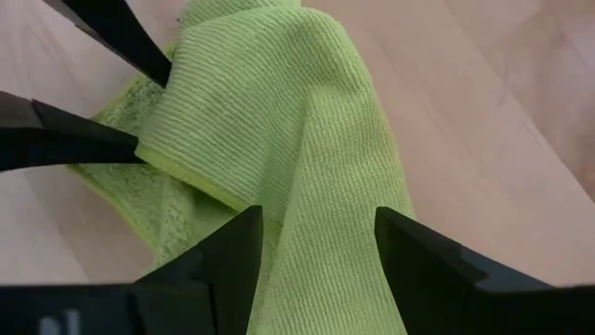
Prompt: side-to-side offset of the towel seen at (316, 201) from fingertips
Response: 0.1 inches left

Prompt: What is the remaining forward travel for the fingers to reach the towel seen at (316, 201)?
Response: 0.8 inches

